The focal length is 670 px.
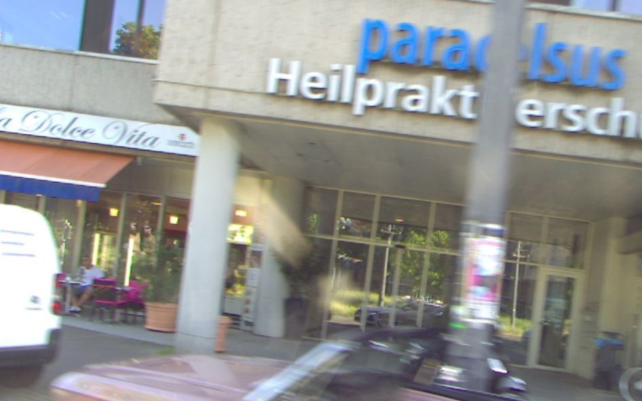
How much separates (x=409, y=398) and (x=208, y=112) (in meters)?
7.13

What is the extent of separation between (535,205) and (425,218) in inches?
106

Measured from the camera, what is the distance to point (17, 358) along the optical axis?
260 inches

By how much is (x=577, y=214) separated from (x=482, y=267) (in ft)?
27.9

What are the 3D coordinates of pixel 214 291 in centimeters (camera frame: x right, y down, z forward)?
(-161, 135, 1052)

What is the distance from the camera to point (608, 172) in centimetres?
991

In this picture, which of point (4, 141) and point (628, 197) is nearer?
point (628, 197)

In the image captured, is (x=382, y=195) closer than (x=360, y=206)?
Yes

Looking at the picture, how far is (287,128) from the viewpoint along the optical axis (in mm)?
10635

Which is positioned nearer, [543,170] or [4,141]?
[543,170]

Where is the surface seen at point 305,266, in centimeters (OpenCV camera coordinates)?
(-31, 139, 1487)

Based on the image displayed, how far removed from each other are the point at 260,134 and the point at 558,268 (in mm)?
7673

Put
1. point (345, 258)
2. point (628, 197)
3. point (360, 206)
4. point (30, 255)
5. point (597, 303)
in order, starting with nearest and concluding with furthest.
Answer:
point (30, 255), point (628, 197), point (597, 303), point (360, 206), point (345, 258)

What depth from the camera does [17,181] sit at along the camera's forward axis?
48.0 feet

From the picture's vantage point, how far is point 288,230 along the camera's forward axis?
1520cm

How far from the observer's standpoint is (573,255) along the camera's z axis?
15.9 meters

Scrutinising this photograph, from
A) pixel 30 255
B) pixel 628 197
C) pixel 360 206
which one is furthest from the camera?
pixel 360 206

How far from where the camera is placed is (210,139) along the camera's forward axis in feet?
35.1

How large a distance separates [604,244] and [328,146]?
270 inches

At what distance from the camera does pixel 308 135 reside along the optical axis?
10.8 metres

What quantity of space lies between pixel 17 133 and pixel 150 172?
9.05ft

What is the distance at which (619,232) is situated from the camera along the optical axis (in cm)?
1370

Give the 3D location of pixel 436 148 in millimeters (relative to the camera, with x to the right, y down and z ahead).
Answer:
(1791, -762, 10298)
